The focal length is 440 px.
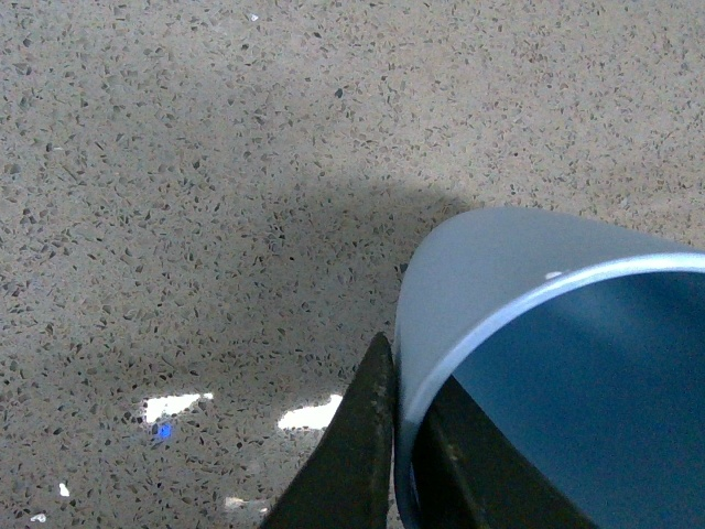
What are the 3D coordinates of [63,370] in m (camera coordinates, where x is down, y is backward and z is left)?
(0.033, -0.146, 0.097)

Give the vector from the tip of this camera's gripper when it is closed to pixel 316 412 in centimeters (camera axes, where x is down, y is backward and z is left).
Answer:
(3.3, -6.6, 2.2)

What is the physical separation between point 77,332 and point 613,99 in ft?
0.82

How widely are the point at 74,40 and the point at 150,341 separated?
10.8 cm

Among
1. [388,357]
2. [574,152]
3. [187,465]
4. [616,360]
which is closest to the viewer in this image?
[388,357]

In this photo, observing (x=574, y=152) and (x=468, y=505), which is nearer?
(x=468, y=505)

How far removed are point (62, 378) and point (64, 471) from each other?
30mm

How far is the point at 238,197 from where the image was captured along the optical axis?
0.16 metres

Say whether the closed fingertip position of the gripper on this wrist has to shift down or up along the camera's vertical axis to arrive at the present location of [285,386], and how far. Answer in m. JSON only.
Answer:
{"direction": "down", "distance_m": 0.022}

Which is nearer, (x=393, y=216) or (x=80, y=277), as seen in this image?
(x=80, y=277)

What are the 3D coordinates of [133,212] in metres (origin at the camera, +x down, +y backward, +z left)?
(-0.021, -0.154, 0.077)

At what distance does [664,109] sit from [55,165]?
0.27 m

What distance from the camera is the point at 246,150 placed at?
16.5 centimetres

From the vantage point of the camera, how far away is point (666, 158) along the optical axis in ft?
0.72

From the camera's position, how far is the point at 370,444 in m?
0.07

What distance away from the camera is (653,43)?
0.723ft

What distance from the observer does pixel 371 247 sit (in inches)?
6.96

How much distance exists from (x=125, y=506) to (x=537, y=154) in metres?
0.21

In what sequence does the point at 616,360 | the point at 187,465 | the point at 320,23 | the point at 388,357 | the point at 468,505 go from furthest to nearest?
the point at 320,23 > the point at 187,465 > the point at 616,360 > the point at 388,357 > the point at 468,505

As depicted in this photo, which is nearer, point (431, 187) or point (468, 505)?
point (468, 505)

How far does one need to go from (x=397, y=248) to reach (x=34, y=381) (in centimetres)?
13.6

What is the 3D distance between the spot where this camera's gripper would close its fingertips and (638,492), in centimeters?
7.4

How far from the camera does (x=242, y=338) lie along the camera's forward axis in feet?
0.53

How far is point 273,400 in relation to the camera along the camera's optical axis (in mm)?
164

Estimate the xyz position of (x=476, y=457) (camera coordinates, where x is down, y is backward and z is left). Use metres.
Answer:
(0.027, -0.064, -0.018)

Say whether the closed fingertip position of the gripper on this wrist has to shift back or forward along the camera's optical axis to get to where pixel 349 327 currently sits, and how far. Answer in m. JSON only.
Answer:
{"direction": "forward", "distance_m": 0.071}

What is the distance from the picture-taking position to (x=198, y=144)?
0.16 metres
